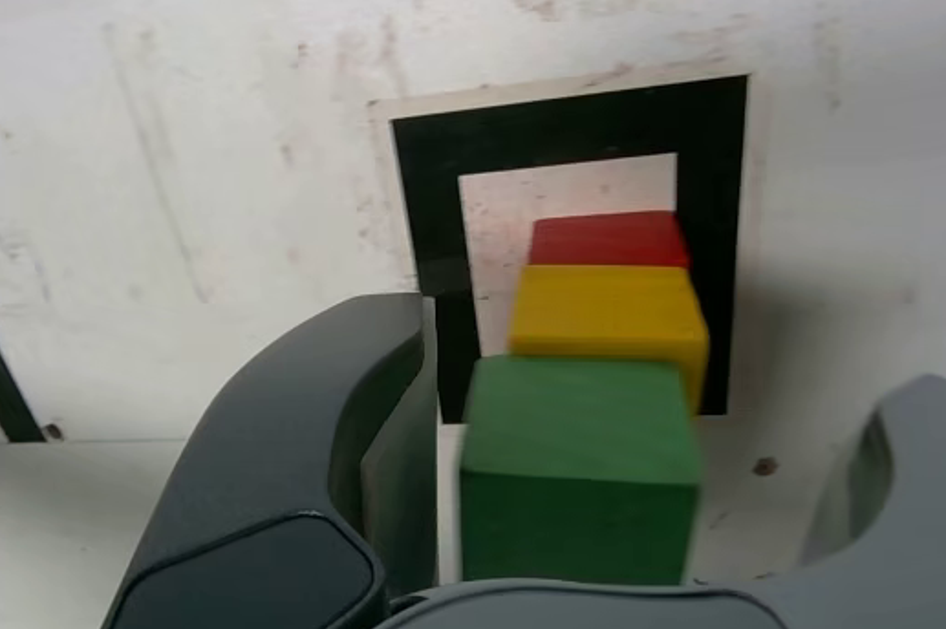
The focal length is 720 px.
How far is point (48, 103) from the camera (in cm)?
22.0
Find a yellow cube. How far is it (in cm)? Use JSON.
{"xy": [555, 300], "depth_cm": 15.6}
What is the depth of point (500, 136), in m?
0.20
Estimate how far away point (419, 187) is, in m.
0.22
